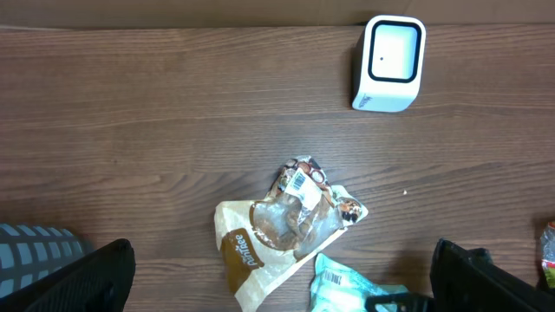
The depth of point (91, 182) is 16.7in.
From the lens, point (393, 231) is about 16.7in away.
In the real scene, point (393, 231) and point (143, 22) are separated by 20.9in, point to point.
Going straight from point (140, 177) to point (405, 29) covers 17.6in.
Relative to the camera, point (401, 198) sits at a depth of 17.2in.
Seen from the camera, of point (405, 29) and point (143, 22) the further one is point (143, 22).
